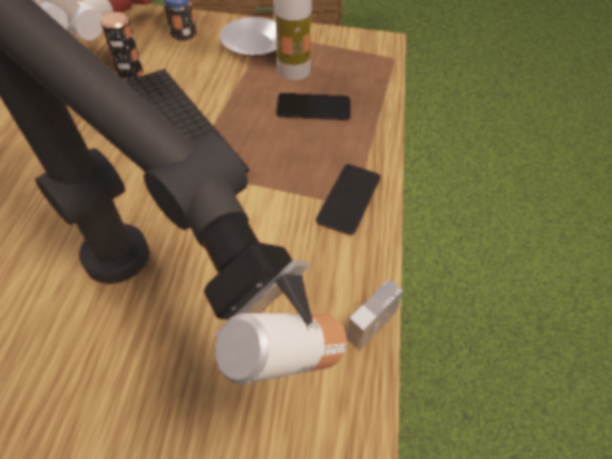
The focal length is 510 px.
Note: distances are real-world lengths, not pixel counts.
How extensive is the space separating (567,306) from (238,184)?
158.5cm

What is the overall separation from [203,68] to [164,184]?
72.2 cm

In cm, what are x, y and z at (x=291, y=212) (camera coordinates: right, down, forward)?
(-2.5, -3.2, 91.7)

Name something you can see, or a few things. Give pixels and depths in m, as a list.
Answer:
- bottle (292, 14): 1.005 m
- box (374, 314): 0.722 m
- can (277, 345): 0.417 m
- plate (249, 36): 1.228 m

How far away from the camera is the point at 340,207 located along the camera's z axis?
0.910 metres

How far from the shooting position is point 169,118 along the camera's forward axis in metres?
1.035

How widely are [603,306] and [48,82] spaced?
72.53 inches

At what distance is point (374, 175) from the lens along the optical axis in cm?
95.6

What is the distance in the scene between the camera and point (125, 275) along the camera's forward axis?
32.51 inches

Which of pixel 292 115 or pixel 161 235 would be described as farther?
pixel 292 115

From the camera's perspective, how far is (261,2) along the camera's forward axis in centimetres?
227.2

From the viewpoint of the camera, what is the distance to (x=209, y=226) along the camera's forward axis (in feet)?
1.694

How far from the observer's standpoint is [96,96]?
20.40 inches

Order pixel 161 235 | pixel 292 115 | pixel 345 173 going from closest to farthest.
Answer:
1. pixel 161 235
2. pixel 345 173
3. pixel 292 115

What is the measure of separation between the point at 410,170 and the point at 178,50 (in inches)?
47.30

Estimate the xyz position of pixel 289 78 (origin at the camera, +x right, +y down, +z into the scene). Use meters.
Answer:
(-0.036, -0.341, 1.133)

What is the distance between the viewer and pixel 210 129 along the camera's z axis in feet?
3.331

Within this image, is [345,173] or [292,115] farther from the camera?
[292,115]
